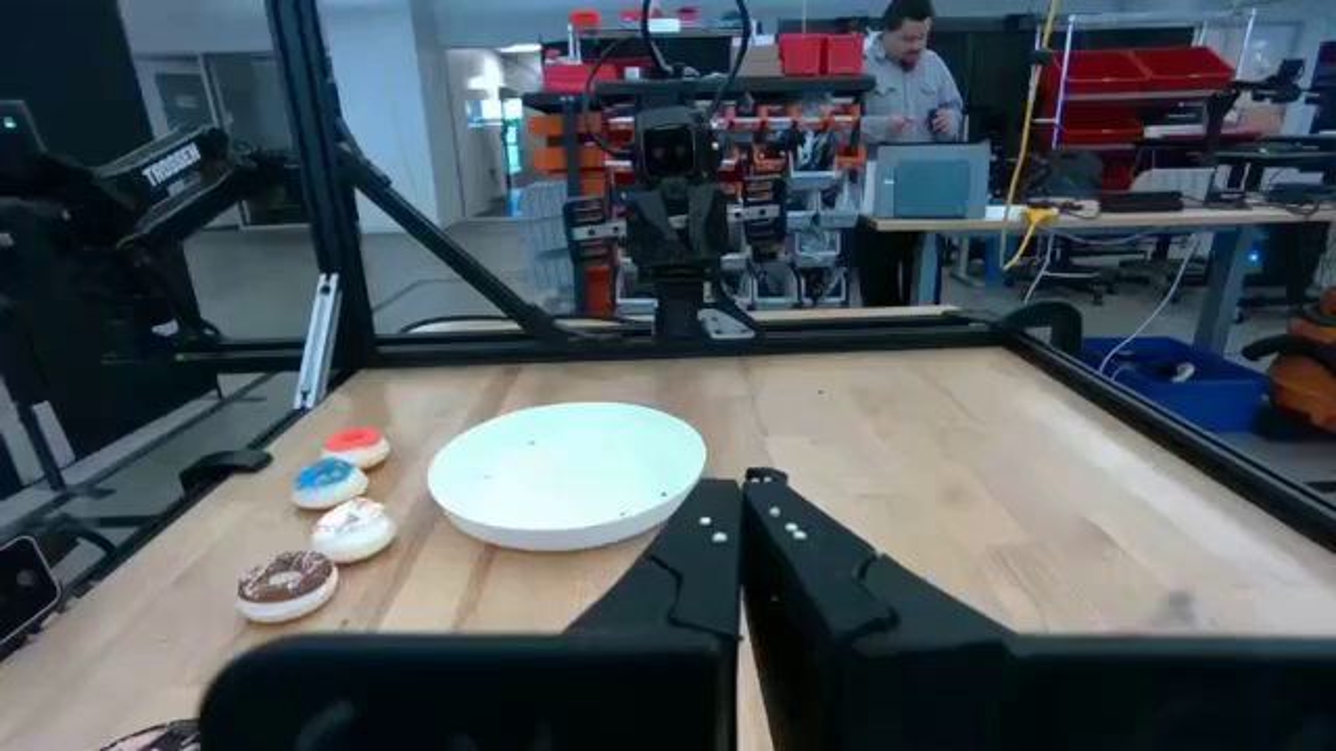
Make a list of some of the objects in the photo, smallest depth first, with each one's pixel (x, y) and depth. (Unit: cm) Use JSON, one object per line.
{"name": "white frosted donut", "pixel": [295, 585], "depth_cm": 35.6}
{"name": "white frosted donut", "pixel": [353, 530], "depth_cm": 40.5}
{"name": "white frosted donut", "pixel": [328, 482], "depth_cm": 46.7}
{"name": "blue frosted donut", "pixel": [330, 472], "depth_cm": 47.6}
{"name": "white plate", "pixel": [577, 474], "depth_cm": 48.1}
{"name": "white frosted donut", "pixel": [362, 447], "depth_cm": 52.1}
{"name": "red frosted donut", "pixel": [351, 439], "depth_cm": 53.0}
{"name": "blue plastic bin", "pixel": [1224, 395], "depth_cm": 220.8}
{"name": "red plastic bin", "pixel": [800, 53], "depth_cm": 233.9}
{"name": "red plastic bin", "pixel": [844, 55], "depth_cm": 234.1}
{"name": "red plastic bin", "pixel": [1190, 67], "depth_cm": 310.9}
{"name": "red plastic bin", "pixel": [1090, 71], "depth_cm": 319.9}
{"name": "red plastic bin", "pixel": [1080, 128], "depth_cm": 323.9}

